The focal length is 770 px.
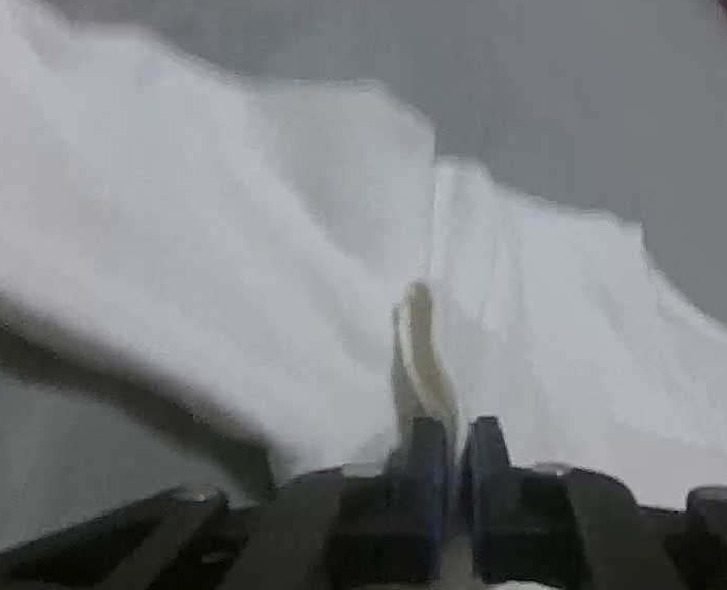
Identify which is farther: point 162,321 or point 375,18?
point 375,18

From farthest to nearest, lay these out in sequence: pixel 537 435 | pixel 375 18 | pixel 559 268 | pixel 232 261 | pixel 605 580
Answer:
1. pixel 375 18
2. pixel 559 268
3. pixel 537 435
4. pixel 232 261
5. pixel 605 580

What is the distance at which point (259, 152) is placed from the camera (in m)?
0.202

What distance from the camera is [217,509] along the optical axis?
0.094m

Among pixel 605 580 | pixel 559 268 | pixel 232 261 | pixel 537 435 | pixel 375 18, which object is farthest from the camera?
pixel 375 18

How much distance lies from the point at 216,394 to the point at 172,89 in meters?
0.094

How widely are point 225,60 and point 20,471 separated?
14.5cm

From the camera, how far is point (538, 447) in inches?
7.51

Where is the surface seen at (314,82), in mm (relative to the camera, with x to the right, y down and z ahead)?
(-17, -69, 247)

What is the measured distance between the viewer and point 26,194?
151mm

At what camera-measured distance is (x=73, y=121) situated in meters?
0.172

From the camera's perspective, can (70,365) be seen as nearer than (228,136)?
Yes

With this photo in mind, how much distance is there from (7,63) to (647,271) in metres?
0.223

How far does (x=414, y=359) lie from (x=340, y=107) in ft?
0.268

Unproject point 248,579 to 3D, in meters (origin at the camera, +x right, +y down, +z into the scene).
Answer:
(-0.012, 0.030, 0.076)

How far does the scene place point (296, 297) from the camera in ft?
0.581

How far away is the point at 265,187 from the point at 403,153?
0.043 m

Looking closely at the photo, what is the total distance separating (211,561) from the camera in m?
0.087

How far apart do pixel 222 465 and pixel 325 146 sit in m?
0.097

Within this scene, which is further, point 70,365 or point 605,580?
point 70,365

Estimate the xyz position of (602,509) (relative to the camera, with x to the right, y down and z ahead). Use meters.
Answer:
(0.030, 0.028, 0.094)

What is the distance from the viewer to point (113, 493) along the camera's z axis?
0.428 feet

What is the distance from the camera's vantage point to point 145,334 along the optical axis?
0.143 m
